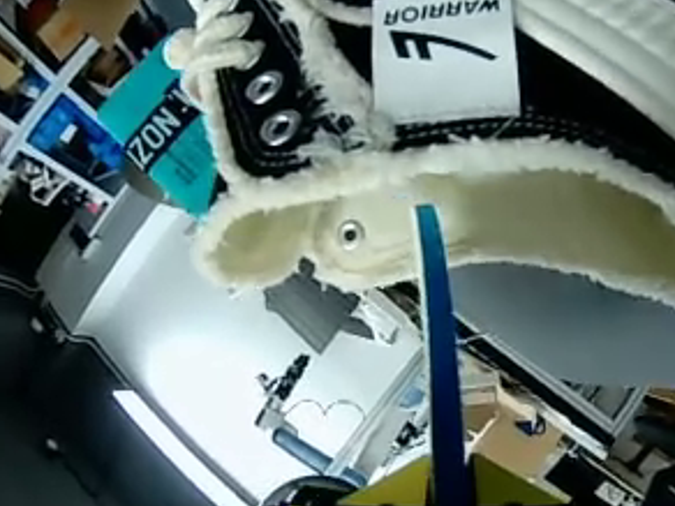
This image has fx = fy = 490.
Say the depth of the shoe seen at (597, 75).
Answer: Approximately 0.091 m
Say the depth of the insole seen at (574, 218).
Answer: Approximately 0.136 m
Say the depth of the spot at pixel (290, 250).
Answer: Approximately 0.176 m
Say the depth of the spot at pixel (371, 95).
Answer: Approximately 0.110 m
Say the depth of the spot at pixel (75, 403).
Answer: Approximately 3.562 m
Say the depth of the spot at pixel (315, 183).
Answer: Approximately 0.107 m
